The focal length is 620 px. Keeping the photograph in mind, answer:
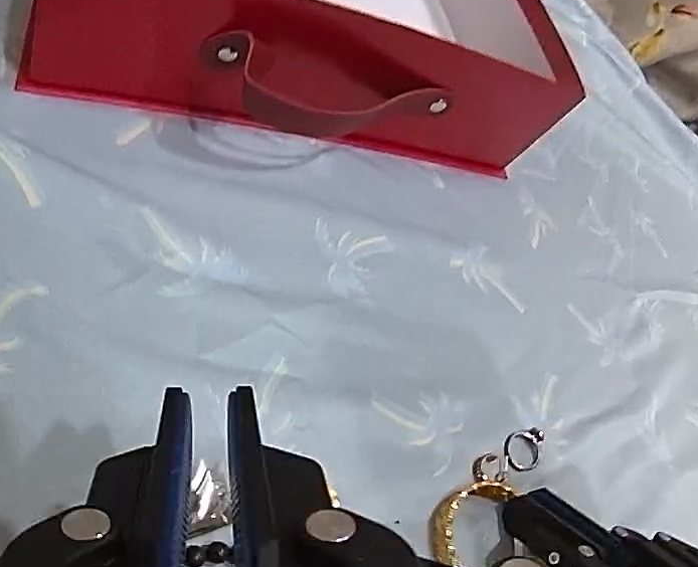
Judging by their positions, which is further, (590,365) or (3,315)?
(590,365)

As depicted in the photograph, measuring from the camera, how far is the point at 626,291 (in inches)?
17.00

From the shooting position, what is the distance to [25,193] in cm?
23.5

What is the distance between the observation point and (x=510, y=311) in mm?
348

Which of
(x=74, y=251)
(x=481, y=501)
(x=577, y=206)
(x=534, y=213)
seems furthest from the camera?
(x=577, y=206)

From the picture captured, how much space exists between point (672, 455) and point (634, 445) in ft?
0.145

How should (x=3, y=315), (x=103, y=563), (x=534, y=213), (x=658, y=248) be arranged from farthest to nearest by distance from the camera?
(x=658, y=248), (x=534, y=213), (x=3, y=315), (x=103, y=563)

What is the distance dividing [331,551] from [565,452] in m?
0.260

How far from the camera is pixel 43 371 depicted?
0.650 ft

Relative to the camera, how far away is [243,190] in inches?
11.79

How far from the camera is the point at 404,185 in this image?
36.6 centimetres

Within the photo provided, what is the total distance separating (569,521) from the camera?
247 mm

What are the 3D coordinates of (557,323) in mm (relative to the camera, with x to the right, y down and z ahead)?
(129, 25, 364)

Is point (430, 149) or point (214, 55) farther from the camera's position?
point (430, 149)

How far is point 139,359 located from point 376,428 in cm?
10.2

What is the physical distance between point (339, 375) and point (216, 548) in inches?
3.71

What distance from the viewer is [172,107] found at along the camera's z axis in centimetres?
31.0

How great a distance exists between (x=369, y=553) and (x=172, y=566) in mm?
26

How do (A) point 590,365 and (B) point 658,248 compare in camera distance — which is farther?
(B) point 658,248

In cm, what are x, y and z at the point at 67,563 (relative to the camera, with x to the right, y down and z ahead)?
(-3.3, 3.6, 6.6)

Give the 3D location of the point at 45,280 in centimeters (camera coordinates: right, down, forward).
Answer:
(-11.6, 0.0, 21.8)

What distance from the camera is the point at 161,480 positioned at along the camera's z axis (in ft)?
0.285

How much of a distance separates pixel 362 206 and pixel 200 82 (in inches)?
4.27
